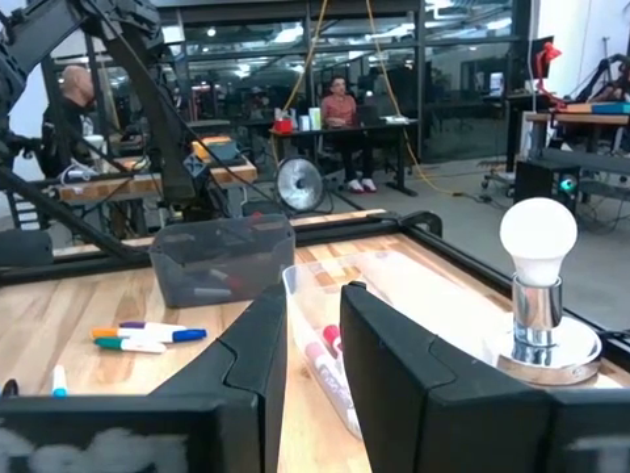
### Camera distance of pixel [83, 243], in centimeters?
about 78.6cm

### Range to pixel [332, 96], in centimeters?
about 362.4cm

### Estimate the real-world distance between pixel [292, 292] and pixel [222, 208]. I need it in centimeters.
about 21.2cm

